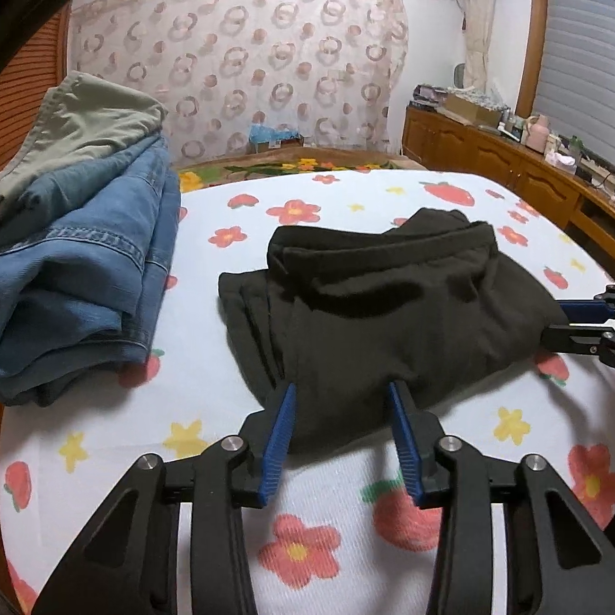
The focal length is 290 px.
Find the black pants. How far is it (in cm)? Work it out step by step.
Pixel: (387, 312)
Edge pixels: (351, 232), (431, 406)
Span in the image = √((431 − 351)² + (406 − 232)²) = 192 px
Physical span ≈ 10.0 cm
Distance from the camera = focal length × physical span ÷ span in the image = 290 × 10.0 ÷ 192 = 15.1 cm
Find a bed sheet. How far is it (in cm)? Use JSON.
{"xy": [349, 544], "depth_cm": 9.8}
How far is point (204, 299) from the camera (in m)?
0.190
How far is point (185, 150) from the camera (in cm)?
155.1
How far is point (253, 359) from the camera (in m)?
0.153
